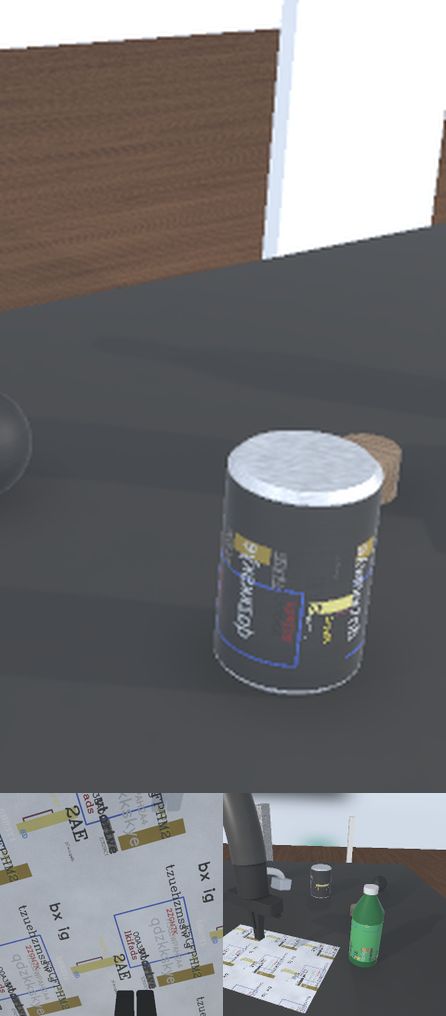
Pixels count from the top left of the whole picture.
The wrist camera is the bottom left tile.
Which is further into the scene, point <118, 798> or point <148, 975>?
Point <148, 975>.

Out of point <5, 922> and point <155, 798>, which is closer in?
Point <155, 798>.

please estimate depth for point <34, 834>
A rough figure will do.
150 mm.

Point <205, 846> is how far from the camera? A rough figure will do.
143 mm.

Is point <92, 875> at less than 300 mm from the camera? (yes/no)
Yes.

